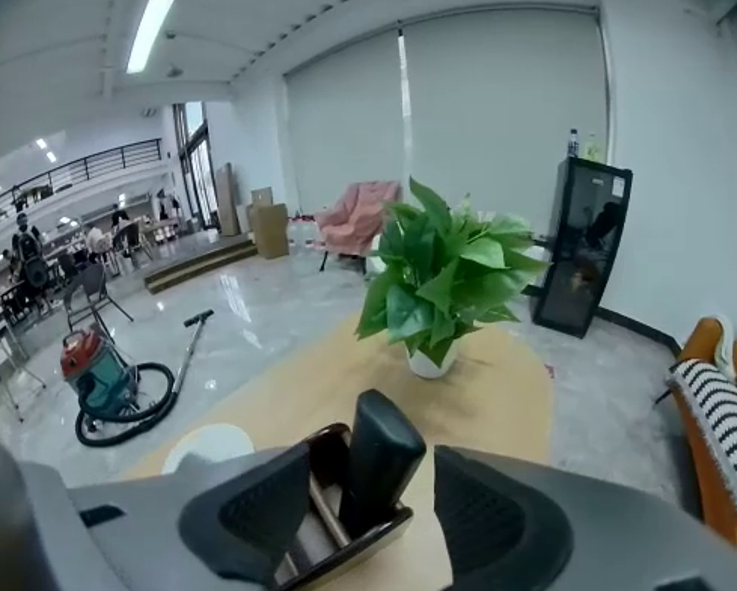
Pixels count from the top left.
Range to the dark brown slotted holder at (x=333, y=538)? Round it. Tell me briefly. Depth: 0.11 meters.
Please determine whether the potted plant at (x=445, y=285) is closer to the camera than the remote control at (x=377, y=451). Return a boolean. False
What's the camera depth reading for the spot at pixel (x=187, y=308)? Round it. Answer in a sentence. The depth is 1.79 meters.
